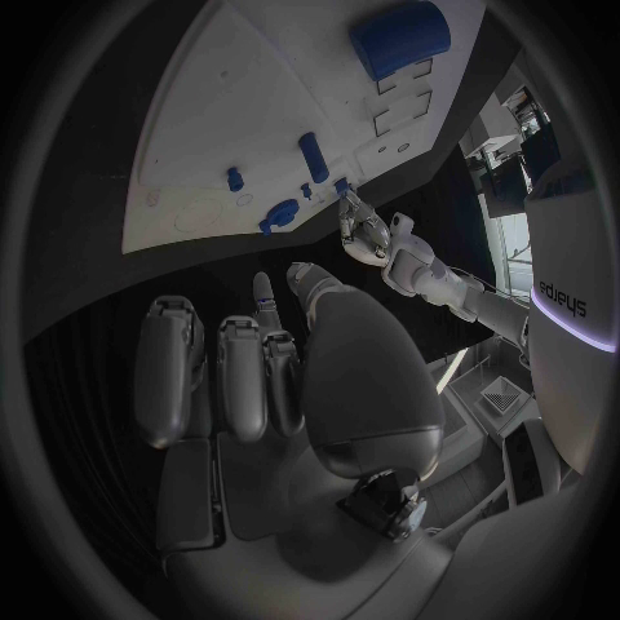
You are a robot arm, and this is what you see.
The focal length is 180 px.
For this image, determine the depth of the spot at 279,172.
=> Approx. 164 millimeters
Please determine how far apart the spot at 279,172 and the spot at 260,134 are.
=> Approx. 62 millimeters
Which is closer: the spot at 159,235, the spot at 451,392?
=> The spot at 159,235
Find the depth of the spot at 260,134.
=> Approx. 103 millimeters
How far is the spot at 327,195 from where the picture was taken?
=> Approx. 329 millimeters
